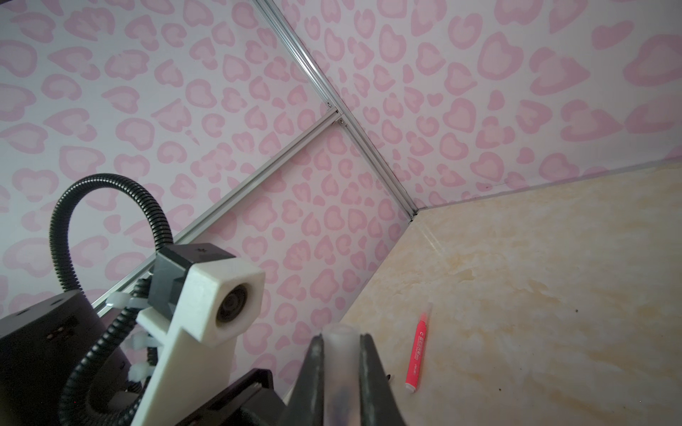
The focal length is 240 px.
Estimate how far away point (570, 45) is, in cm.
35.5
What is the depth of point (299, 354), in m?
0.645
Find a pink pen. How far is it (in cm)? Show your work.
Pixel: (420, 336)
Opposite edges: (409, 391), (426, 305)
Span in pixels = sqrt((426 - 409)^2 + (391 - 305)^2) = 88 px
True span ≈ 14.0 cm
Distance = focal length * true span / span in pixels = 240 * 14.0 / 88 = 38.2 cm
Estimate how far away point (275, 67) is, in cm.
69.2
